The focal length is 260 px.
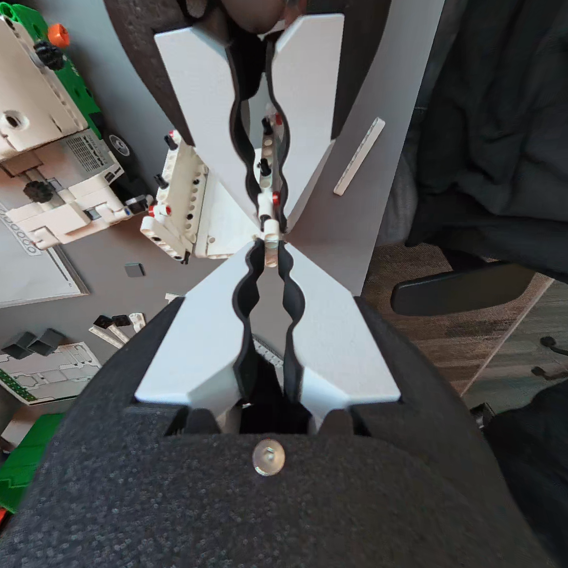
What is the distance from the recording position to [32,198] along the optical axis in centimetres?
15.5

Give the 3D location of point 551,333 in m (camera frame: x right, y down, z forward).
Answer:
(1.733, 0.319, 1.824)

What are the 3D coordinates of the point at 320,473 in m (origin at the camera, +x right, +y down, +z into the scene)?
(0.006, 0.034, 0.049)

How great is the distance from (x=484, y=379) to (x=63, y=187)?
103.99 inches

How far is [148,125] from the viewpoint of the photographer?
0.207 metres

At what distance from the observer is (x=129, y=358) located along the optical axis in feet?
0.236

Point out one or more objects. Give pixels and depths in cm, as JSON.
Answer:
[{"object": "small white connector", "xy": [271, 231], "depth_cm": 13.4}, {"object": "sub-assembly", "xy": [179, 204], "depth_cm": 16.8}, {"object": "black chair", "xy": [469, 282], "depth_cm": 44.3}, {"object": "instruction booklet", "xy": [9, 258], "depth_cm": 25.1}]

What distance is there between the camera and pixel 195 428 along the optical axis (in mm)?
57

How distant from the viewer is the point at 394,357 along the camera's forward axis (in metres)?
0.077

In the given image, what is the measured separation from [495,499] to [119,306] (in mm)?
356

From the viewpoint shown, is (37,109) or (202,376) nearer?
(202,376)

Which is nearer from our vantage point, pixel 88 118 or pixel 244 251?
pixel 244 251

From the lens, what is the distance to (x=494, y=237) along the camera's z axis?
360 millimetres

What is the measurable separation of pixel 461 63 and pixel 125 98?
33.8cm

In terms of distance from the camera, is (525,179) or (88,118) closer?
(88,118)

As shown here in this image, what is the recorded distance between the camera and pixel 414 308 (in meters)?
0.467

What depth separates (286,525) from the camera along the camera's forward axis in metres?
0.043

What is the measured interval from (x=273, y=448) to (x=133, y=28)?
5.26 inches
